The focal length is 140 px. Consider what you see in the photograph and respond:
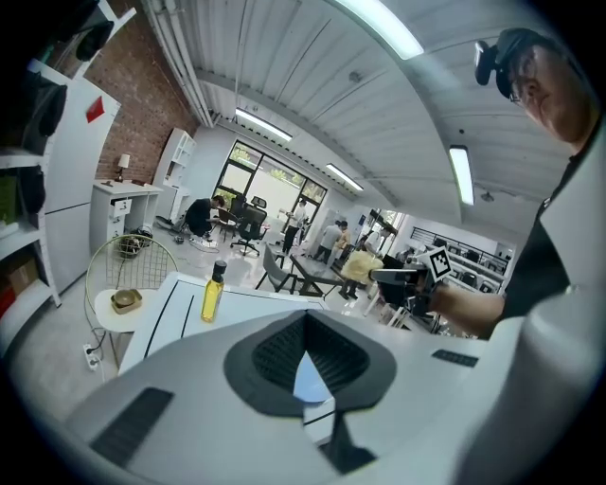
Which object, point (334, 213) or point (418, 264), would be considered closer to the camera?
point (418, 264)

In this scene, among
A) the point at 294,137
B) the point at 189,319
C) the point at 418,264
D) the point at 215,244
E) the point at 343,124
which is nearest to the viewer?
the point at 418,264

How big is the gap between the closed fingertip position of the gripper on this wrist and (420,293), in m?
0.285

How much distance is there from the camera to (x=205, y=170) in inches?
128.96

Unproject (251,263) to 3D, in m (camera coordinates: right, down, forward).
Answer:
(-1.018, 0.452, 2.668)

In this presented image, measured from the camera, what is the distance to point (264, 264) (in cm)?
149.6

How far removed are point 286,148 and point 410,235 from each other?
17.434ft

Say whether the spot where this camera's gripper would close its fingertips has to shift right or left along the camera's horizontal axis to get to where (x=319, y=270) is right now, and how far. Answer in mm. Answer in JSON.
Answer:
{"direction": "right", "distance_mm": 206}

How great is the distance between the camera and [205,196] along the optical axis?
3.500 metres

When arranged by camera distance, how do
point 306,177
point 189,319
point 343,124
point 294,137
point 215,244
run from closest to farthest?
point 189,319 < point 343,124 < point 215,244 < point 294,137 < point 306,177

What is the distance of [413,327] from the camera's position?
2.454m

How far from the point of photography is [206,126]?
2803 millimetres

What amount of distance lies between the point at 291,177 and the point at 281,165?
0.495 m

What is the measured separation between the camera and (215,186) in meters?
3.555

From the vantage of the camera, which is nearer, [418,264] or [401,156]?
[418,264]

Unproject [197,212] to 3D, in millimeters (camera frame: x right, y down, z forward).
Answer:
(-1903, -502, 2194)

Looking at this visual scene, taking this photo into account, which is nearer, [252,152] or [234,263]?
[234,263]

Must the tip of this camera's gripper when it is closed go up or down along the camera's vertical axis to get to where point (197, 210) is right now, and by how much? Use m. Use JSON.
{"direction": "up", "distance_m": 0.587}

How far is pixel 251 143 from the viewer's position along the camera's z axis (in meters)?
3.680

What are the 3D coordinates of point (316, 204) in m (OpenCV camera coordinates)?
(0.453, -1.276, 4.885)

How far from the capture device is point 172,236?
6.606 ft

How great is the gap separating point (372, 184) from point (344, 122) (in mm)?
1850

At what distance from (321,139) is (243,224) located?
227.9cm

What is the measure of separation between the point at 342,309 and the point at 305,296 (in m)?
2.027

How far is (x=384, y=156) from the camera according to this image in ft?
7.481

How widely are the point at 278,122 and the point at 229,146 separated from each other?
174.1 cm

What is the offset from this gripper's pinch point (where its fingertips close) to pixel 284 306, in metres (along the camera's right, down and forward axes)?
(-0.099, 0.260, 0.531)
